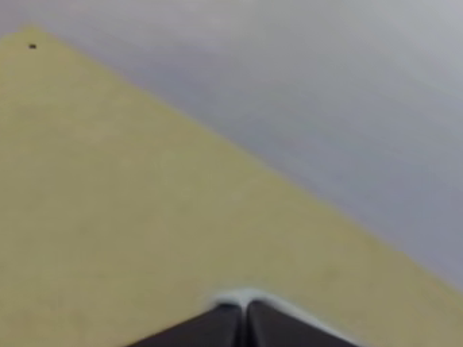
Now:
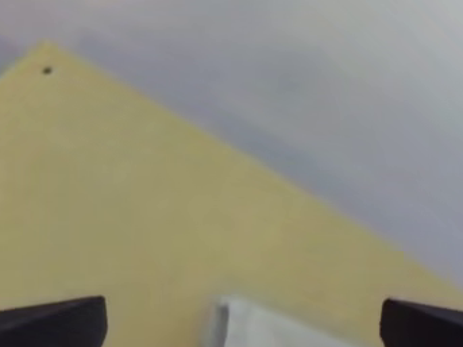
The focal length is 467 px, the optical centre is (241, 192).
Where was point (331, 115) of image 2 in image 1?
[289, 118]
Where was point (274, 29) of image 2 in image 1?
[239, 35]
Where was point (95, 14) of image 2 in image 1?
[72, 21]
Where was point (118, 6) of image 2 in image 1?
[94, 13]
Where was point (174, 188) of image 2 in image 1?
[146, 150]
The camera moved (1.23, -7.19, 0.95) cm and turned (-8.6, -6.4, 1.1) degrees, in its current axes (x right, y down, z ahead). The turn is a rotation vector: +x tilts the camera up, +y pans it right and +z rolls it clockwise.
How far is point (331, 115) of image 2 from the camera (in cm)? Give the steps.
Same point in image 1: (289, 118)
Lens distortion: small
Without the rotation = (289, 118) rotated by (8.6, 6.4, -1.1) degrees = (343, 40)
Disparity in y = 40 − 115 = -75 px
Pixels from centre = 40 − 192 = -152 px
Depth = (focal length × move down − pixels from centre × move ahead) ÷ disparity = (467 × (-7.19) − (-152) × 0.95) ÷ (-75) = (-3357.73 − (-144.4)) ÷ (-75) = -3213.33 ÷ (-75) = 42.8 cm
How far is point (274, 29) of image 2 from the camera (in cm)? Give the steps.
Same point in image 1: (239, 35)
Lens distortion: too large to triangulate
Estimated depth ≈ 40.0 cm
